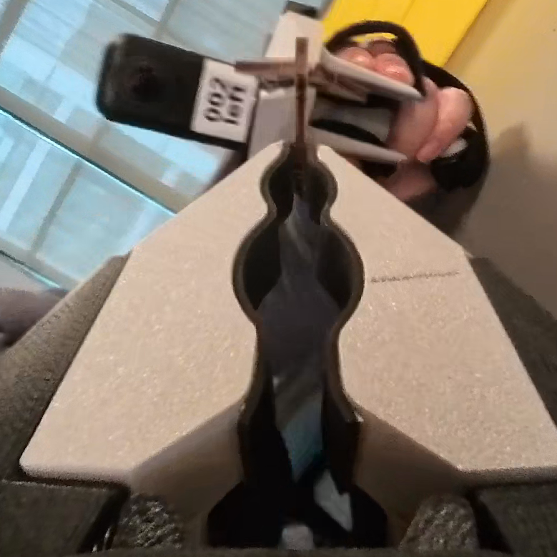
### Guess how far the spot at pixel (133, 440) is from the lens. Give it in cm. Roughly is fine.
7 cm

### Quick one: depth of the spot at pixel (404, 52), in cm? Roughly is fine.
21 cm

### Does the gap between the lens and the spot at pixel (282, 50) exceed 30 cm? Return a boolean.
False

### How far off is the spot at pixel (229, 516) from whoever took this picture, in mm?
304 mm

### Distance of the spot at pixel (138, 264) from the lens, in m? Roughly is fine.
0.10 m

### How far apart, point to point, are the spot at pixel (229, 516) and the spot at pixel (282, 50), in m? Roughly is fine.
0.23 m

